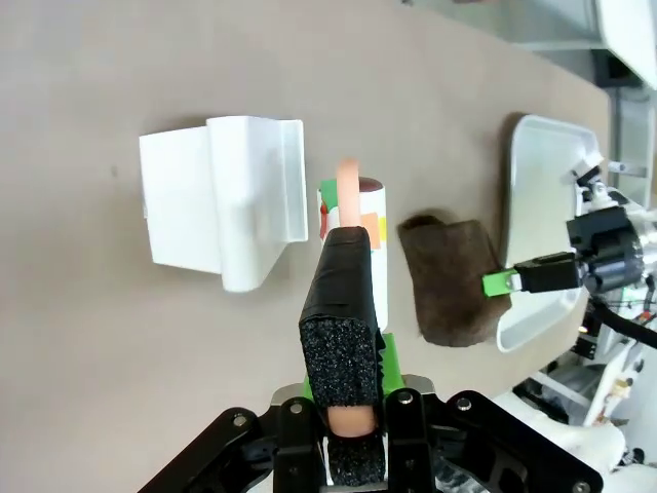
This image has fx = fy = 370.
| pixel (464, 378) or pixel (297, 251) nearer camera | Pixel (297, 251) |
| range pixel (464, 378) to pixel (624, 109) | 3.59 m |
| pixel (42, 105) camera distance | 0.20 m |
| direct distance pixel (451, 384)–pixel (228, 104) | 0.49 m |
